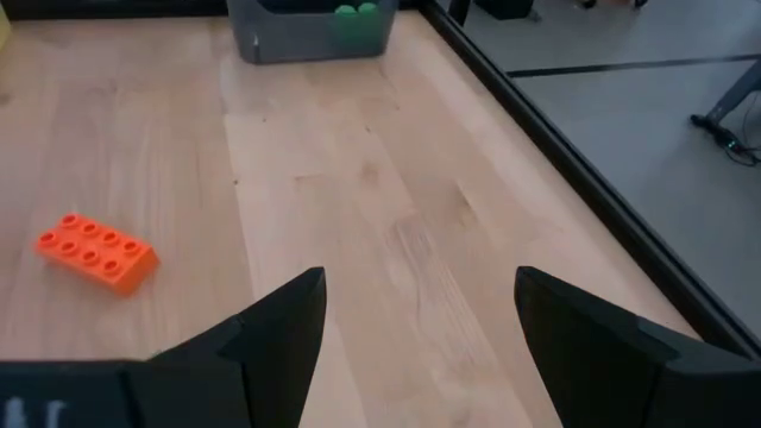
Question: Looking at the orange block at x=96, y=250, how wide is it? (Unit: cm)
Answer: I'd put it at 3.2 cm.

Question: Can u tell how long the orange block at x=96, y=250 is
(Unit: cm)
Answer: Around 6.6 cm, longest side.

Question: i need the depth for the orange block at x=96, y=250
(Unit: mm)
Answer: Close to 237 mm.

